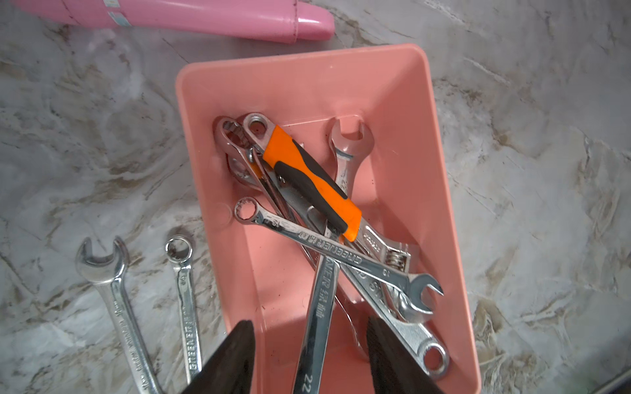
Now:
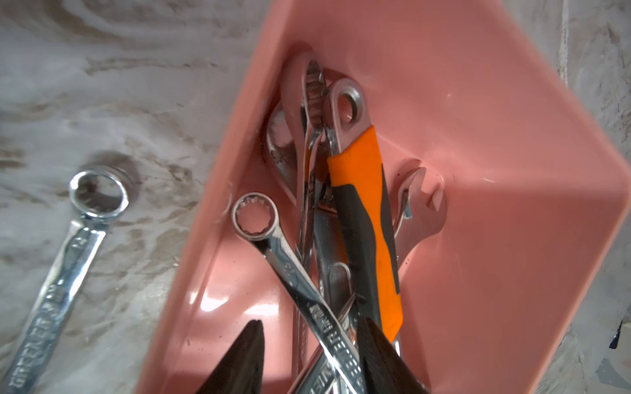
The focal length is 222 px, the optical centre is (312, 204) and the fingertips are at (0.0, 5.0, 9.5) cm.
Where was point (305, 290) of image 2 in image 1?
[291, 229]
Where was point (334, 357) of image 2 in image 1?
[328, 253]
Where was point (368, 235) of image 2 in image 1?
[304, 179]
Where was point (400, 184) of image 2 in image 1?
[328, 139]
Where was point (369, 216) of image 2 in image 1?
[300, 170]
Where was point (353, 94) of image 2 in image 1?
[256, 118]
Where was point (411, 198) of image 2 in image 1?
[338, 142]
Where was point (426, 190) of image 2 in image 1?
[352, 130]
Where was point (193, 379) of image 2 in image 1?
[279, 328]
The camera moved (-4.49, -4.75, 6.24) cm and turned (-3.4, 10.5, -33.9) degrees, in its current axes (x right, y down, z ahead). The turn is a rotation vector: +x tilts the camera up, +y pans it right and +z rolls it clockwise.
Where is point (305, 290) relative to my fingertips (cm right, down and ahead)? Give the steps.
Match in image 1: (291, 229)
Lens distortion: small
Without the rotation = (291, 229) rotated by (3.4, -10.5, 33.9) degrees = (244, 189)
Shift in y = 189 - 290 = -101 px
Pixels from centre = 189 - 204 = -15 px
Depth = (focal length * move down - pixels from centre * move ahead) / shift = (222 * (-4.75) - (-15) * 6.24) / (-101) = (-1054.5 - (-93.6)) / (-101) = -960.9 / (-101) = 9.5 cm
Right of the camera ≈ -0.3 cm
Down from the camera ≈ 3.4 cm
From the fingertips = (right, down, depth) - fingertips = (-0.3, 3.4, 9.5) - (0.0, 5.0, 9.5) = (-0.3, -1.6, 0.0) cm
Between the fingers? maybe
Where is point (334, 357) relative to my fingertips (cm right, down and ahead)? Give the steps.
Match in image 1: (328, 253)
Lens distortion: small
Without the rotation = (328, 253) rotated by (3.4, -10.5, 33.9) degrees = (263, 229)
Shift in y = 229 - 357 = -128 px
Pixels from centre = 229 - 204 = 25 px
Depth = (focal length * move down - pixels from centre * move ahead) / shift = (222 * (-4.75) - 25 * 6.24) / (-128) = (-1054.5 - 156) / (-128) = -1210.5 / (-128) = 9.5 cm
Right of the camera ≈ 1.0 cm
Down from the camera ≈ 6.1 cm
From the fingertips = (right, down, depth) - fingertips = (1.0, 6.1, 9.5) - (0.0, 5.0, 9.5) = (1.0, 1.1, 0.0) cm
Between the fingers? yes
